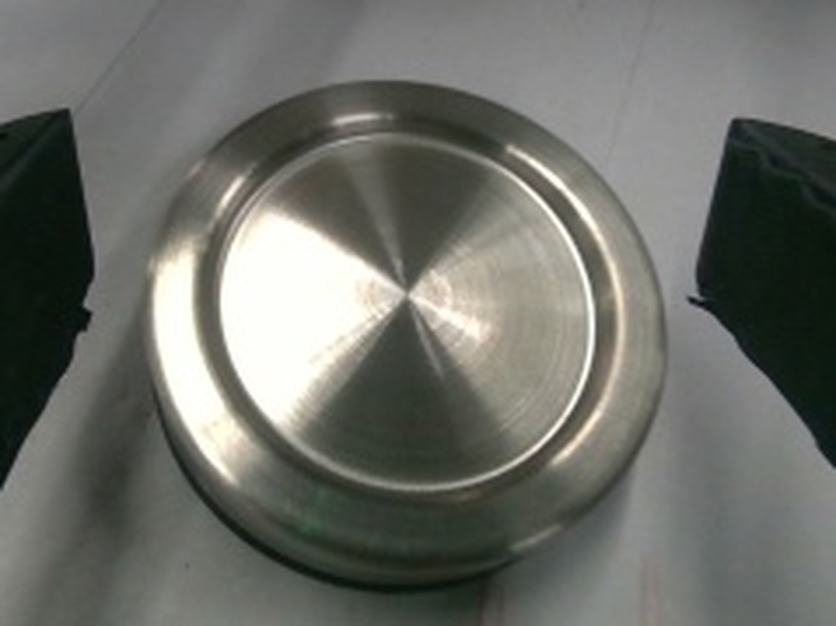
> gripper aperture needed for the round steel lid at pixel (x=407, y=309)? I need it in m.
About 0.070 m
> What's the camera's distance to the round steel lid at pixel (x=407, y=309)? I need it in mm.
About 104 mm
